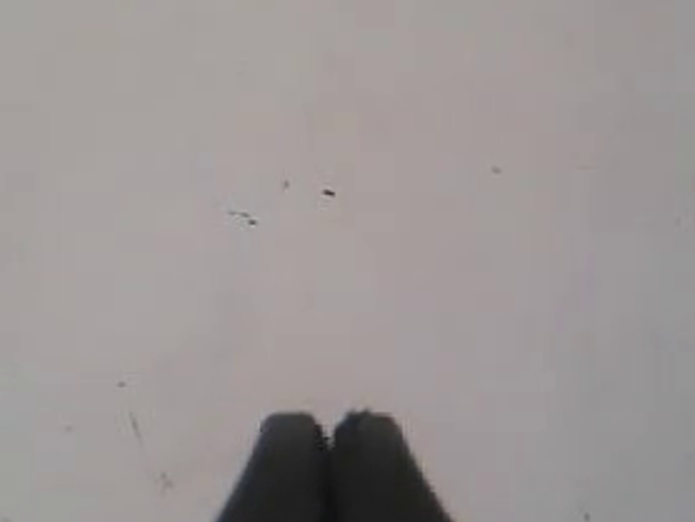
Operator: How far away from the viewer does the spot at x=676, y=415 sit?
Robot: 26.6 cm.
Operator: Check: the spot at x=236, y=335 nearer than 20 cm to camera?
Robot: Nope.
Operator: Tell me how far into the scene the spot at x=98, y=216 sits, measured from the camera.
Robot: 31.2 cm.
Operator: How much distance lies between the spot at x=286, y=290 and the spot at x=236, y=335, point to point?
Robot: 1.7 cm.
